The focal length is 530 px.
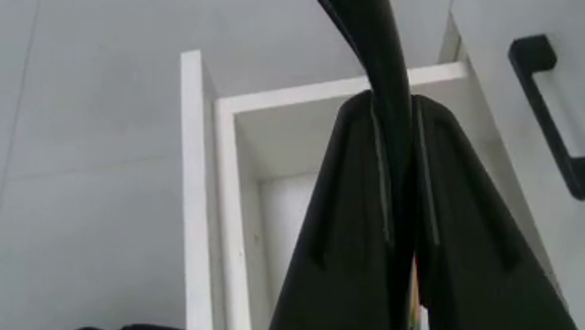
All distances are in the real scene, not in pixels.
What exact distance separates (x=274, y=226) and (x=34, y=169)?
773mm

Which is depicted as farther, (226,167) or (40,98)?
(40,98)

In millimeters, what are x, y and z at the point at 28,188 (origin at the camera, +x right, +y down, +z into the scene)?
(-532, 43, 1140)

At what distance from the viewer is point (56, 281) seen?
3.402ft

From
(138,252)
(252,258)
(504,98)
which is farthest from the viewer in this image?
(138,252)

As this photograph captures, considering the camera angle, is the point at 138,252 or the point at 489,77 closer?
the point at 489,77

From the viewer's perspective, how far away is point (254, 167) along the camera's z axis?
557 millimetres

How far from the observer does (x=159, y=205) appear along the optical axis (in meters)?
1.07

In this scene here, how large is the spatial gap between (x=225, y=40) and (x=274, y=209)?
0.76m

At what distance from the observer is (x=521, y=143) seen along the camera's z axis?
35.1 cm

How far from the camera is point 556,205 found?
12.34 inches

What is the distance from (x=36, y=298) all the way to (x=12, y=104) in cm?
46.7

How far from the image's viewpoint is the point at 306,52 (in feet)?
3.96

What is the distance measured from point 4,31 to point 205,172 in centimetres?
117.3

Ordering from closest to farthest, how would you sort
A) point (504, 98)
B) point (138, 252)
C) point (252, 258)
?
1. point (504, 98)
2. point (252, 258)
3. point (138, 252)

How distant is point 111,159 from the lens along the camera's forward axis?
1142 millimetres

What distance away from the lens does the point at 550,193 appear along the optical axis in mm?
320

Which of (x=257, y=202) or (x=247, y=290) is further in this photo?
(x=257, y=202)

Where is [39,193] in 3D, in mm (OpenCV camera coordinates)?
(-505, 53, 1129)

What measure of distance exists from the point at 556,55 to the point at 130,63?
1128 mm

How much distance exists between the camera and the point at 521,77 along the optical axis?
29.3 centimetres

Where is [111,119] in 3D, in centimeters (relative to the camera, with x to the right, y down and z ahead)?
(-39.0, -10.3, 119.2)

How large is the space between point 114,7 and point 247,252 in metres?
1.10
